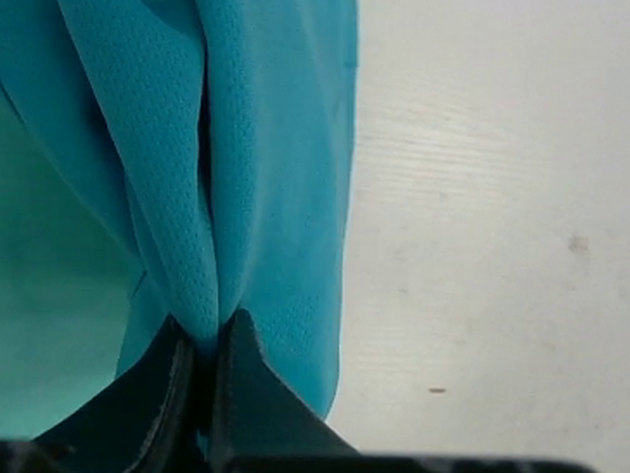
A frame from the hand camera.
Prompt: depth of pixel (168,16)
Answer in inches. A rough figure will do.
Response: 5 inches

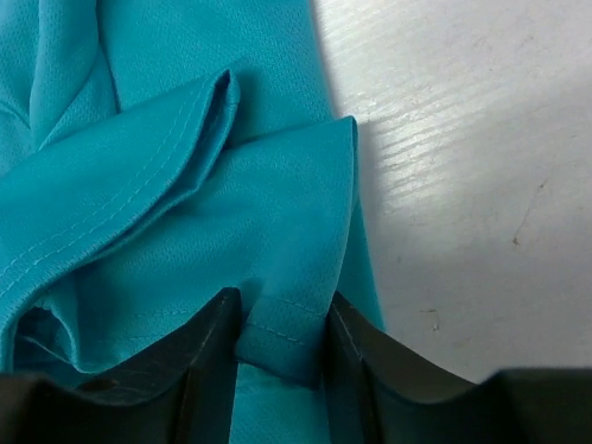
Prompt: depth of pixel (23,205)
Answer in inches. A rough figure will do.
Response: 6 inches

